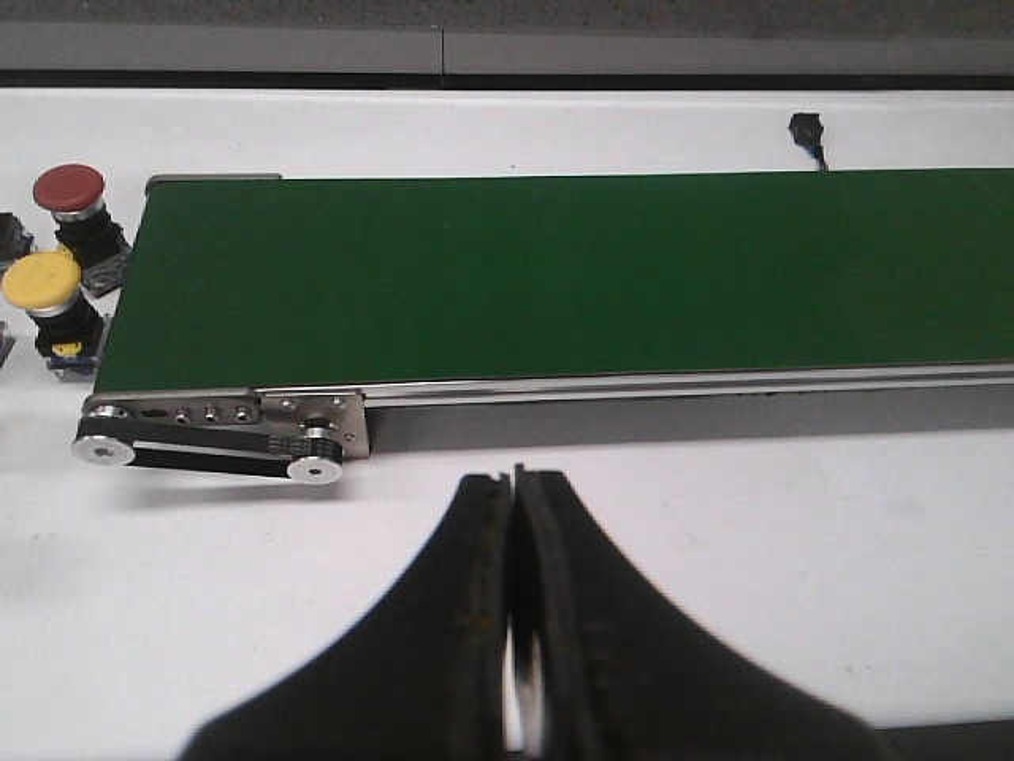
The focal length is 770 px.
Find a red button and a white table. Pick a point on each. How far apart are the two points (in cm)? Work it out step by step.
Red button: at (72, 197), depth ≈ 44.5 cm
White table: at (792, 541), depth ≈ 42.3 cm
Gap across the image ≈ 44.4 cm
Depth gap = 44.5 - 42.3 = 2.2 cm
Distance = sqrt(gap across the image^2 + depth gap^2) = sqrt(44.4^2 + 2.2^2) = 44.5 cm
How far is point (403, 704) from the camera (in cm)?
6.2
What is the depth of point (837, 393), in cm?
48.2
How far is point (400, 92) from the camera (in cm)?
63.4
